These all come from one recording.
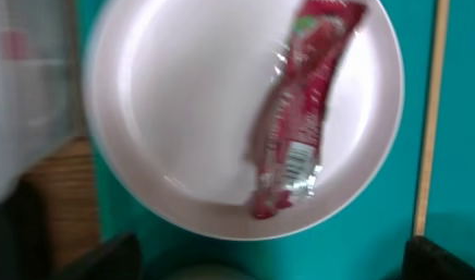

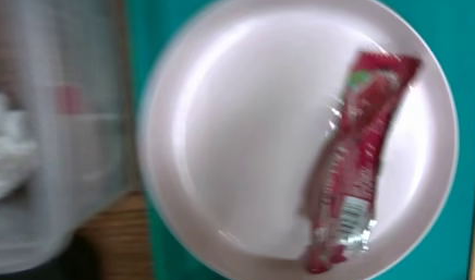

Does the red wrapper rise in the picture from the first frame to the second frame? No.
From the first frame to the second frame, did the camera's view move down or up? Up.
